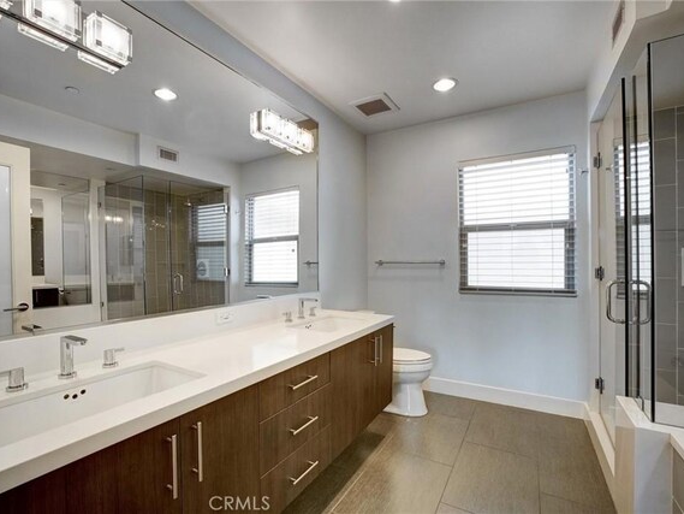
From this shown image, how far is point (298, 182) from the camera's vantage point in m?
2.53

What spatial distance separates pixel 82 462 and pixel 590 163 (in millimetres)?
3213

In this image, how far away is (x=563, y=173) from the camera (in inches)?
106

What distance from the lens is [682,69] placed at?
1.64m

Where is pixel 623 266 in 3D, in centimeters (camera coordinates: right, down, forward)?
(160, 5, 195)

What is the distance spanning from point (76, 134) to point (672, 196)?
286cm

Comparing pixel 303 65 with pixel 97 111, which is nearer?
pixel 97 111

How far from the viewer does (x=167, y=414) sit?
0.93 m

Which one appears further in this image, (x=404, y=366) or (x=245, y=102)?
(x=404, y=366)

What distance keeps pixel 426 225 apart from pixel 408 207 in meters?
0.26

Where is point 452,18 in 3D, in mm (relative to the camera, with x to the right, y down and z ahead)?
(593, -1285, 1819)

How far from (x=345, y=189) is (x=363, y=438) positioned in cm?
203

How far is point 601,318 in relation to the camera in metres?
2.42

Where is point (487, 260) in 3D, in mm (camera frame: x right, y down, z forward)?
(1264, 31, 2951)

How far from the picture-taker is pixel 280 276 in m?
2.40

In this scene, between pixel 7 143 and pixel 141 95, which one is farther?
pixel 141 95

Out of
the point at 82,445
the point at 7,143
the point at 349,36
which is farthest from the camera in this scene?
the point at 349,36

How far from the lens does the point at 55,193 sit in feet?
4.05

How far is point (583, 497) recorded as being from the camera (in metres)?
1.77

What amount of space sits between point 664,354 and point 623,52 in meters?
1.55

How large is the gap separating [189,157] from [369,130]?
2.03 meters

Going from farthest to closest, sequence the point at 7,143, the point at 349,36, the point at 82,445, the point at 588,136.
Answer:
1. the point at 588,136
2. the point at 349,36
3. the point at 7,143
4. the point at 82,445

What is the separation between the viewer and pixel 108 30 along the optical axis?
1.35 m
